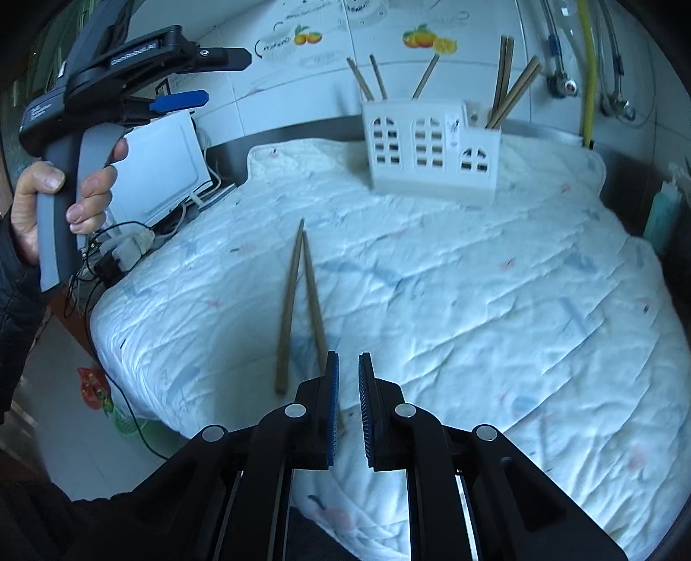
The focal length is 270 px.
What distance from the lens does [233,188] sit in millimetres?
526

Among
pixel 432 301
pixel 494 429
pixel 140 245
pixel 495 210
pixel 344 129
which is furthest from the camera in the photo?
pixel 344 129

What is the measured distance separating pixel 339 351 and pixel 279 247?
0.17 meters

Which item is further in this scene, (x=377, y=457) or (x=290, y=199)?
(x=290, y=199)

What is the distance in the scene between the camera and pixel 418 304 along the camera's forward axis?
0.655 ft

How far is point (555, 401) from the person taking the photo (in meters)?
0.12

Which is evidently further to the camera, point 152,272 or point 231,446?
point 152,272

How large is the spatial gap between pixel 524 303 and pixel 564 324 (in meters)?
0.04

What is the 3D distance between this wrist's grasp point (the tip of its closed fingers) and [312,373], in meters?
0.05

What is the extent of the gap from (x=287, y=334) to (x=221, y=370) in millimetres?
59

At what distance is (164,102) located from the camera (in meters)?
0.16

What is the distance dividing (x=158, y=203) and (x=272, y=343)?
547 millimetres

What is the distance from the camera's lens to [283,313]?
21.6 cm

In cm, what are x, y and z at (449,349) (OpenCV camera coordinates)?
(7.0, 3.7, 16.5)

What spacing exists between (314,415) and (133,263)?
507mm

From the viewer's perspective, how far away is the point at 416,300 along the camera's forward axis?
203 mm

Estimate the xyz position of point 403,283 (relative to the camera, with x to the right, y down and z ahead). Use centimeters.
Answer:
(4.9, -0.8, 22.0)

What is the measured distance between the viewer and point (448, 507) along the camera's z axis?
0.04 metres

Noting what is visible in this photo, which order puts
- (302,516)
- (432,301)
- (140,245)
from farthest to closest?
1. (140,245)
2. (432,301)
3. (302,516)

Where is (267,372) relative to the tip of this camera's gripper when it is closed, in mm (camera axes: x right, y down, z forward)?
(-55, 19, 46)

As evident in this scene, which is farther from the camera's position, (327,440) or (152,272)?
(152,272)

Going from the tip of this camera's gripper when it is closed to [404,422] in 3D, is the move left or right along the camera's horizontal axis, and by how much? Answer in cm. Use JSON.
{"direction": "right", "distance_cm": 1.7}

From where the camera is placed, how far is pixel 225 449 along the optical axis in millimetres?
61

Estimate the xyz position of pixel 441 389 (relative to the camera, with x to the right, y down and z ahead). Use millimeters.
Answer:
(58, 57, 144)

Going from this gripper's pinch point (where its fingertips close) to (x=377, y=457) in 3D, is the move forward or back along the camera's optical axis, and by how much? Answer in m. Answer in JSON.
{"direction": "back", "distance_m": 0.065}

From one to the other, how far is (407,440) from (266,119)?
67.9 cm

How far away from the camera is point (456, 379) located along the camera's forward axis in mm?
147
